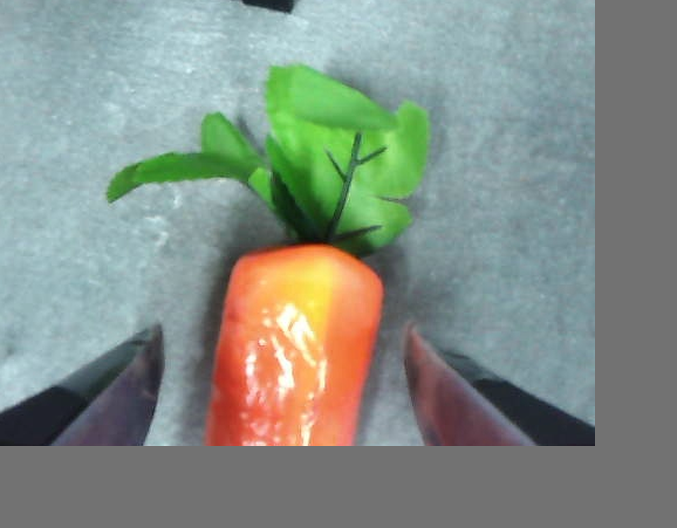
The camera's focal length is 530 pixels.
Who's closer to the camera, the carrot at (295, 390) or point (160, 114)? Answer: The carrot at (295, 390), by the look of it.
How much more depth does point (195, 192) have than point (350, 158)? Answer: by 30 millimetres
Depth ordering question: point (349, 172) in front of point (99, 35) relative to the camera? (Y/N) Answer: Y
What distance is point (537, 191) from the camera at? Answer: Roughly 153 millimetres.
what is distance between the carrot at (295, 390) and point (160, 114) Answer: They're about 97 millimetres apart.
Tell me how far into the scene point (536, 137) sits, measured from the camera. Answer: Depth: 156 millimetres.
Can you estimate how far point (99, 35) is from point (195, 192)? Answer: Best guess: 63 millimetres.
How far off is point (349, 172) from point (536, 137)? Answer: Close to 62 millimetres.
